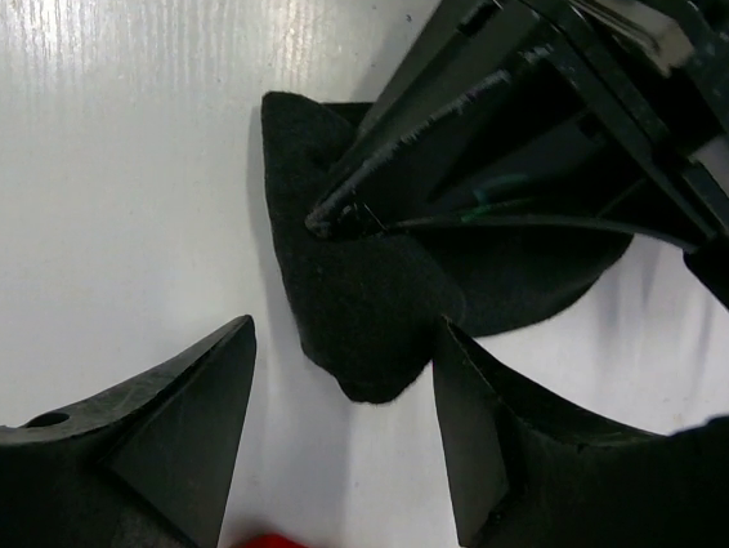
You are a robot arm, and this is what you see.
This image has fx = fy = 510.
depth to the black sock near (375, 295): 15.6 centimetres
the point at (223, 128) camera range: 16.6 centimetres
excess range of the point at (365, 419) relative to the point at (365, 386): 4.6 centimetres
